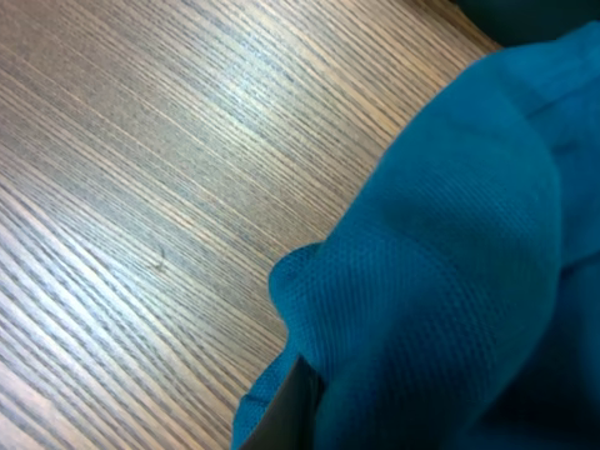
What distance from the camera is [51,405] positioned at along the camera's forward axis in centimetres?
20.3

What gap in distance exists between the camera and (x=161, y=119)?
184 mm

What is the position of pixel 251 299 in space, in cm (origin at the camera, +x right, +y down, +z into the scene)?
(-2.1, 3.3, 18.5)

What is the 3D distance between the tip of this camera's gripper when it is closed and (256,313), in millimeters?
95

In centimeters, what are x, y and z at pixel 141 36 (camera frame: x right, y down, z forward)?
(-6.8, -8.2, 18.3)

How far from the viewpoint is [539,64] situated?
139 mm

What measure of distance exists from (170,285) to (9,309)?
0.079m

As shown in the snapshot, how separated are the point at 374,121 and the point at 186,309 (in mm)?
118

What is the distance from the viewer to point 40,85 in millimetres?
191

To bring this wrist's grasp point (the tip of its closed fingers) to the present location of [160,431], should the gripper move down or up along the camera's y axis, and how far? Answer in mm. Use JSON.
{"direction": "down", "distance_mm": 64}

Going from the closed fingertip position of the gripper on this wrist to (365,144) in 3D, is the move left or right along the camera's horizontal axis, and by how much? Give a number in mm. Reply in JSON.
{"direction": "right", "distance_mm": 21}

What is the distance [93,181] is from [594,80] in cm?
21.0

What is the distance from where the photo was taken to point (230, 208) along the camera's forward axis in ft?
0.601

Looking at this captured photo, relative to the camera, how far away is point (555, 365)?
0.150m

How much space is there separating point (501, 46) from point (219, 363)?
0.186 meters

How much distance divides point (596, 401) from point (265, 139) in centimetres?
17.2

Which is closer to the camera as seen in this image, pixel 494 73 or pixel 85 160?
pixel 494 73

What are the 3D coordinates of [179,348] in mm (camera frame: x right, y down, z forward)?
(-55, 57, 192)

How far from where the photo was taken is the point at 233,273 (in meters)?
0.185

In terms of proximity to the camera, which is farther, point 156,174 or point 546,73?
point 156,174

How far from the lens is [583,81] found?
139 mm

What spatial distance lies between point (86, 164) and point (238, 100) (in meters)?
0.075

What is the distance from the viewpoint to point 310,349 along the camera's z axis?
3.27 inches

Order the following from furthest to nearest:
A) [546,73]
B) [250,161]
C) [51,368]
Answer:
[51,368], [250,161], [546,73]

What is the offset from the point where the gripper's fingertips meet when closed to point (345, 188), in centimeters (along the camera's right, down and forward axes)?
(1.2, -5.0, 8.1)

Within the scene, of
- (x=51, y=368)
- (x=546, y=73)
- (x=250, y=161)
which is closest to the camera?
(x=546, y=73)
